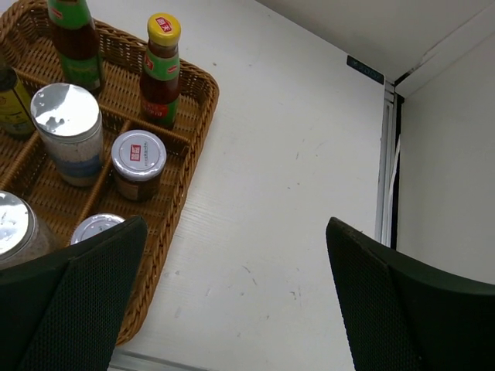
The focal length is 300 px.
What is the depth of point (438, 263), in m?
0.53
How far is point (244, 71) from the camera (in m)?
0.58
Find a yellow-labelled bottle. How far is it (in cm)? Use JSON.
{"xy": [16, 123], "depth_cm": 36.3}
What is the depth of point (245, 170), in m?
0.51
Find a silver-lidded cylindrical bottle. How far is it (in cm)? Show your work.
Position in the image: (66, 114)
Opposite edges: (46, 146), (101, 120)
Size in the image = sqrt((101 - 46)^2 + (146 - 120)^2) = 61 px
Real size: about 6.2 cm
Depth = focal length * real size / size in the image = 300 * 6.2 / 61 = 30.5 cm
